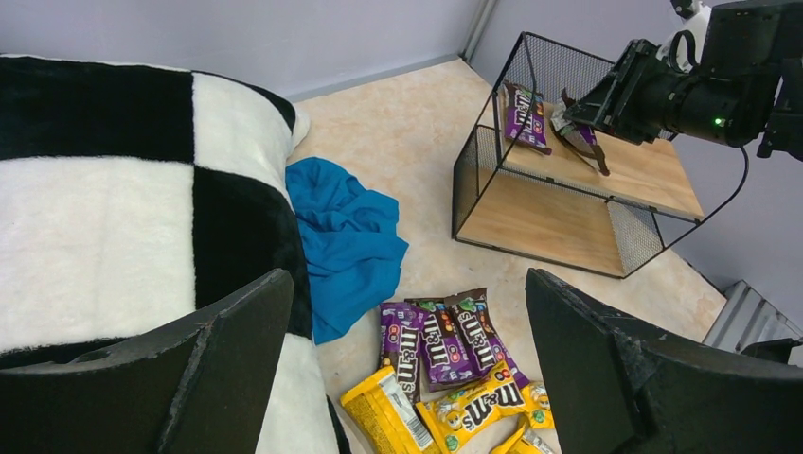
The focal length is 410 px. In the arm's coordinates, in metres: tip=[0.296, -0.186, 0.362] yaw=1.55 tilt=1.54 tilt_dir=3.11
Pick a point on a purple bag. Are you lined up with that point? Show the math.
Purple bag: pixel (450, 371)
Spot straight below the gripper: (335, 431)
Error right in the image: about 0.132 m
Error up in the image: about 0.089 m
Image right, in the arm's axes = (cos(yaw), sin(yaw)) = (cos(1.55), sin(1.55)) = (0.021, 1.000)
Image up, in the arm's axes = (-sin(yaw), cos(yaw)) = (-1.000, 0.021)
Move = error right * image right + error up * image up = 0.132 * (0.021, 1.000) + 0.089 * (-1.000, 0.021) = (-0.086, 0.134) m
New position = tip + move = (0.296, -0.186) + (-0.086, 0.134) = (0.210, -0.052) m
Distance to move = sqrt((-0.086)^2 + 0.134^2) = 0.159 m
Lined up (within 0.02 m)? 0.159 >= 0.02, so no
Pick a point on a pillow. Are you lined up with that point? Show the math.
Pillow: pixel (149, 219)
Spot straight below the gripper: (335, 431)
Error right in the image: about -0.161 m
Error up in the image: about 0.114 m
Image right, in the arm's axes = (cos(yaw), sin(yaw)) = (cos(1.55), sin(1.55)) = (0.021, 1.000)
Image up, in the arm's axes = (-sin(yaw), cos(yaw)) = (-1.000, 0.021)
Move = error right * image right + error up * image up = -0.161 * (0.021, 1.000) + 0.114 * (-1.000, 0.021) = (-0.117, -0.159) m
New position = tip + move = (0.296, -0.186) + (-0.117, -0.159) = (0.179, -0.345) m
Distance to move = sqrt((-0.117)^2 + (-0.159)^2) = 0.197 m
Lined up (within 0.02 m)? 0.197 >= 0.02, so no
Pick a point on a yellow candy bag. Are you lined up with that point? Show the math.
Yellow candy bag: pixel (489, 399)
Spot straight below the gripper: (335, 431)
Error right in the image: about 0.173 m
Error up in the image: about 0.057 m
Image right, in the arm's axes = (cos(yaw), sin(yaw)) = (cos(1.55), sin(1.55)) = (0.021, 1.000)
Image up, in the arm's axes = (-sin(yaw), cos(yaw)) = (-1.000, 0.021)
Move = error right * image right + error up * image up = 0.173 * (0.021, 1.000) + 0.057 * (-1.000, 0.021) = (-0.053, 0.174) m
New position = tip + move = (0.296, -0.186) + (-0.053, 0.174) = (0.243, -0.012) m
Distance to move = sqrt((-0.053)^2 + 0.174^2) = 0.182 m
Lined up (within 0.02 m)? 0.182 >= 0.02, so no
